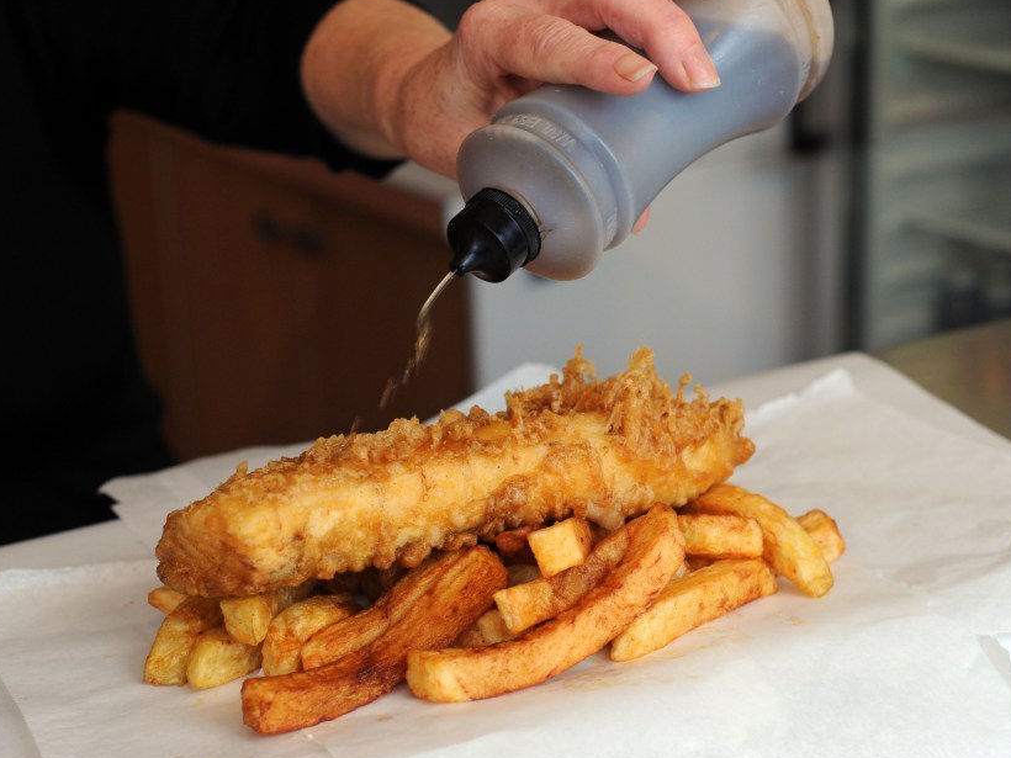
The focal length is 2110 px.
Pixel [22, 189] lies at a distance from the battered fish fillet at [456, 481] of about 44.4 cm.
The camera is separated from pixel [22, 189] by 108.6 cm.
In camera coordinates, the battered fish fillet has a depth of 73.0 cm.
The black nozzle is at a depth of 68.8 cm.
Looking through the camera, the thick-cut chip at [564, 629] is about 69.8 cm away.
The direct distance between pixel [403, 501] and the thick-cut chip at [564, 629] works out to 7.2 cm.
Measured from the camera, pixel [14, 122] is 109.1 cm away.
The distance from the camera to pixel [403, 501] is 72.1 cm.
